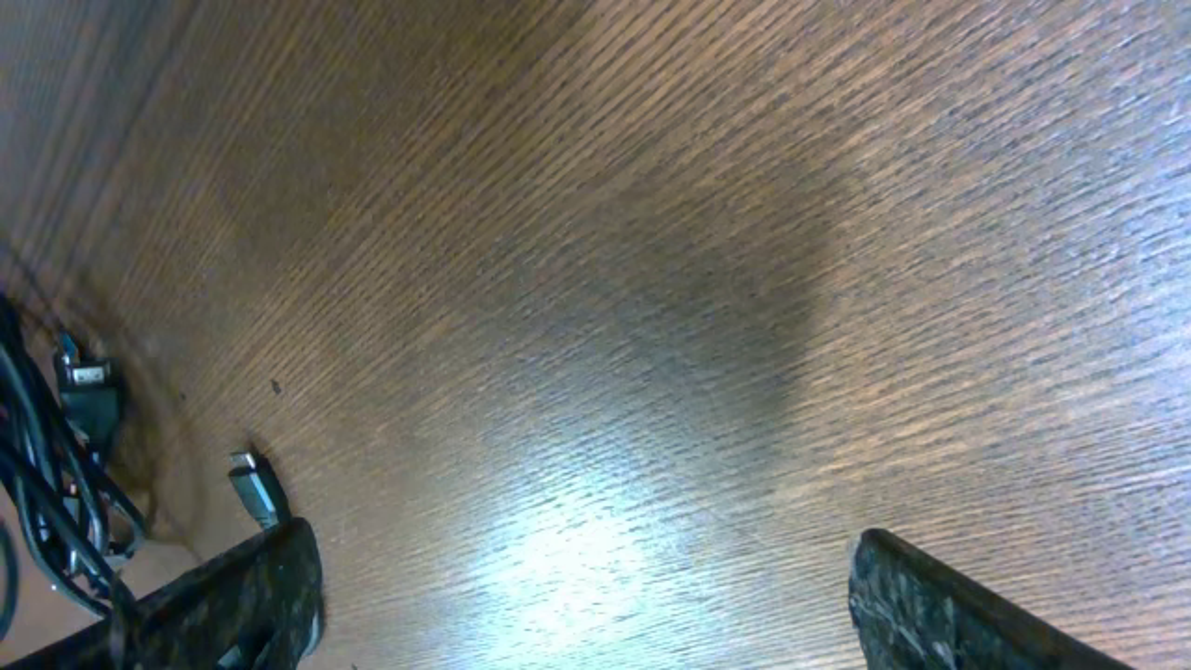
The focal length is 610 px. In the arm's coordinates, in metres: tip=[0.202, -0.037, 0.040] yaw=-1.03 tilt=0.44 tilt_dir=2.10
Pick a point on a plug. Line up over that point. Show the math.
Plug: at (254, 477)
Going straight down, the gripper lands at: (688, 400)
Error right in the image ≈ -0.164 m
Error up in the image ≈ -0.073 m
Image right, in the arm's axes = (cos(yaw), sin(yaw)) = (cos(-1.03), sin(-1.03)) = (0.515, -0.857)
Image up, in the arm's axes = (-sin(yaw), cos(yaw)) = (0.857, 0.515)
Move = error right × image right + error up × image up = -0.164 × (0.515, -0.857) + (-0.073) × (0.857, 0.515) = (-0.147, 0.103) m
Target = tip + move = (0.202, -0.037) + (-0.147, 0.103) = (0.055, 0.066) m
Length of the move = √((-0.147)² + 0.103²) = 0.179 m
Lined up already (within 0.02 m)? 0.179 ≥ 0.02, so no
